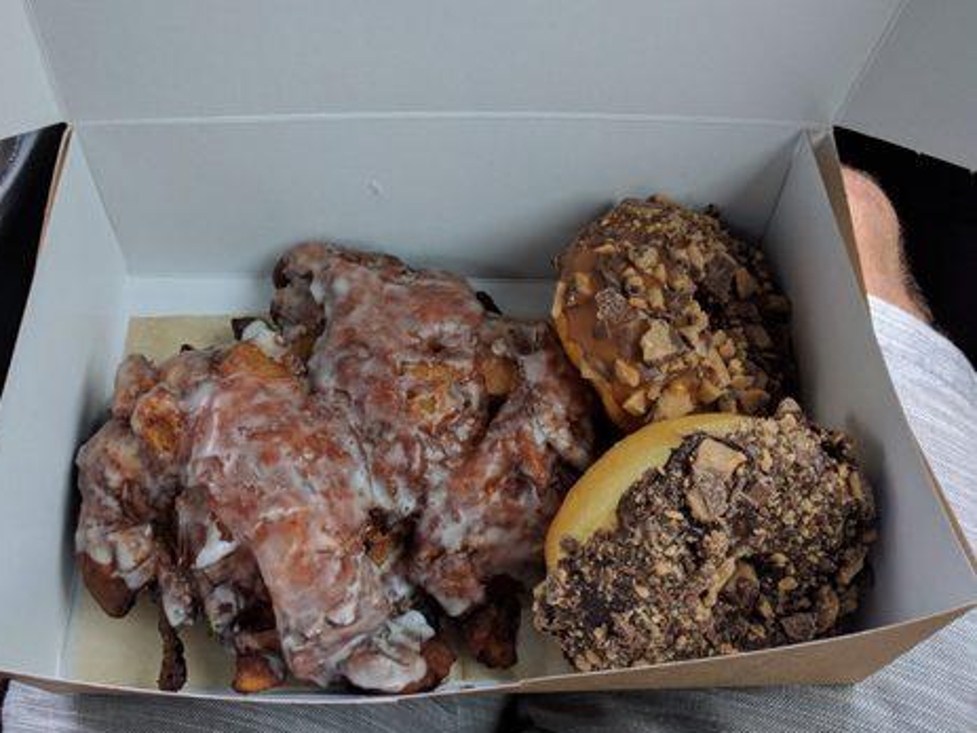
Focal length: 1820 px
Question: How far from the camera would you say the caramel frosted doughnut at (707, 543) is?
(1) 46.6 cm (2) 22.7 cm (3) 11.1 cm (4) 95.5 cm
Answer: (1)

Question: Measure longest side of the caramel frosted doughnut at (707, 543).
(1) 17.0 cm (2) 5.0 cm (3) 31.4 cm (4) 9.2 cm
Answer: (4)

